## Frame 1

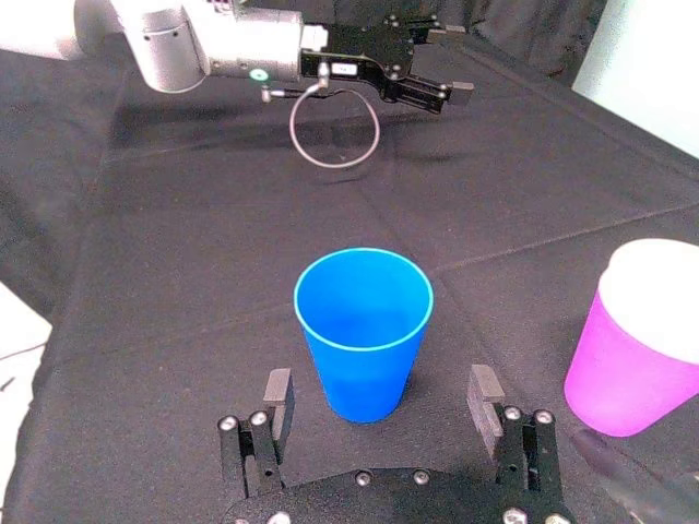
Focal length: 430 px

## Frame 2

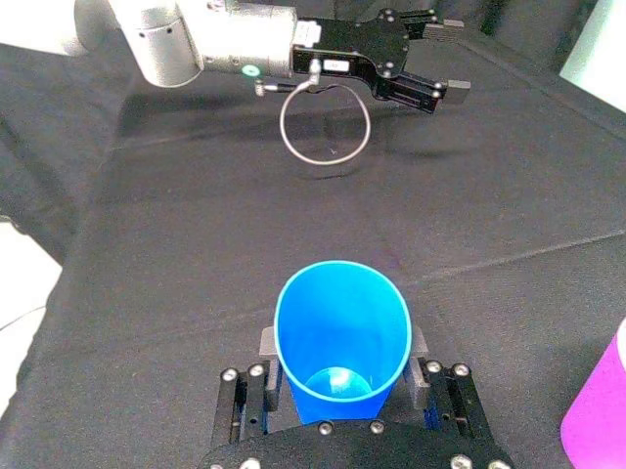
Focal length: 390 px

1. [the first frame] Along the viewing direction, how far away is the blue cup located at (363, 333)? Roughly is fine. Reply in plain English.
In camera coordinates, the blue cup located at (363, 333) has a depth of 25 cm.
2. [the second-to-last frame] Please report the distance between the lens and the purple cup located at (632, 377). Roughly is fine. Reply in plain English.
Along the camera's viewing axis, the purple cup located at (632, 377) is 19 cm out.
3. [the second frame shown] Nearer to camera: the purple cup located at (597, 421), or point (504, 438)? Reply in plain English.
Between the purple cup located at (597, 421) and point (504, 438), the one more in the foreground is the purple cup located at (597, 421).
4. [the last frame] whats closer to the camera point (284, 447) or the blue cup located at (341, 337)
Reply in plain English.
In the comparison between point (284, 447) and the blue cup located at (341, 337), the closer to the camera is point (284, 447).
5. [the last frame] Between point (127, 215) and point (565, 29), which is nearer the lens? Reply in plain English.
Looking at point (565, 29) and point (127, 215), the camera sits closer to point (127, 215).
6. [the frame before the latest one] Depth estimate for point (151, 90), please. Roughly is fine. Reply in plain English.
The range from the camera to point (151, 90) is 59 cm.
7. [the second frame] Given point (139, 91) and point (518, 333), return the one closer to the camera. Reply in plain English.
Point (139, 91) and point (518, 333) differ in depth, and the closer of them is point (518, 333).
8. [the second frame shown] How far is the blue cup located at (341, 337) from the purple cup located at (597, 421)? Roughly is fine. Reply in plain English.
Measured in 3D, the distance from the blue cup located at (341, 337) to the purple cup located at (597, 421) is 12 cm.
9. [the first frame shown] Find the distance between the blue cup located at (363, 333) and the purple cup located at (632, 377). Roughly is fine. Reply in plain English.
The distance separating the blue cup located at (363, 333) and the purple cup located at (632, 377) is roughly 14 cm.
